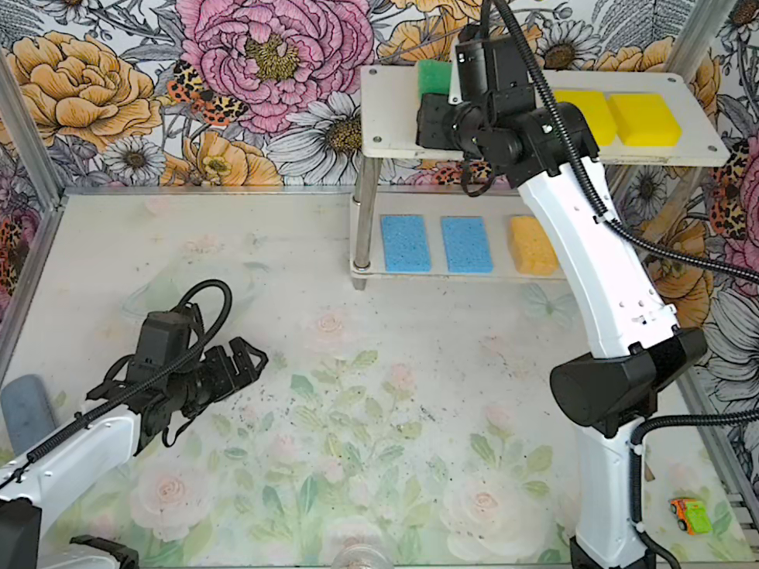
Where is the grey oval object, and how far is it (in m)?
(27, 409), 0.906 m
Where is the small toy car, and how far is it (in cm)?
(692, 516), 80.5 cm
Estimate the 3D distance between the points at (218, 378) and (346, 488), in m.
0.252
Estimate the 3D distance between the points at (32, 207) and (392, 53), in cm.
78.9
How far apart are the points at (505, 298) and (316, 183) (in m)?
0.465
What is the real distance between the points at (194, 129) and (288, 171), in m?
0.215
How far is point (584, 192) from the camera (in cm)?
53.7
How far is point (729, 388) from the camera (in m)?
0.945
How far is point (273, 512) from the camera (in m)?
0.830
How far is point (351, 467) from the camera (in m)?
0.872
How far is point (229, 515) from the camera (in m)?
0.830
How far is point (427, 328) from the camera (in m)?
1.032
